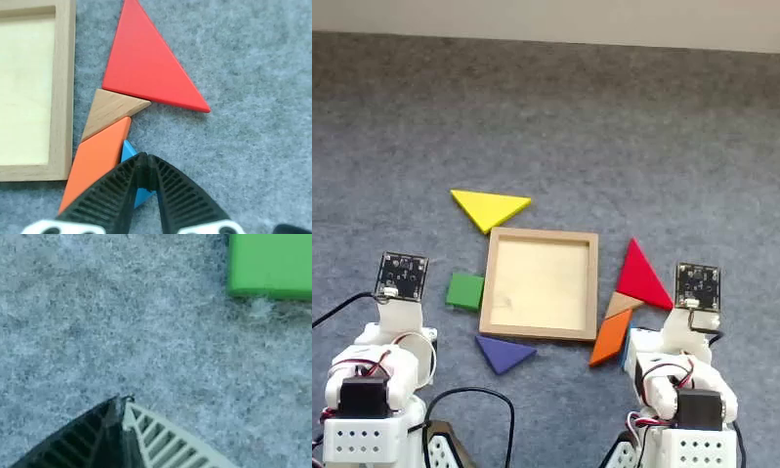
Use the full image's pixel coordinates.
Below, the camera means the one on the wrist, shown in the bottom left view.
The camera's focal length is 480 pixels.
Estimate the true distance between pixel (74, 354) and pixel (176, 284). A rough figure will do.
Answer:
3 cm
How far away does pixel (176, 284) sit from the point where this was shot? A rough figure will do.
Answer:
13 cm
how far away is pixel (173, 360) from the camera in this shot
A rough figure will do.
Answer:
13 cm
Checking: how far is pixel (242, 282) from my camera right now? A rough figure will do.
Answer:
12 cm
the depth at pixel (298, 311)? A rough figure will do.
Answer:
13 cm
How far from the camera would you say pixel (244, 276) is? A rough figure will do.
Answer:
12 cm
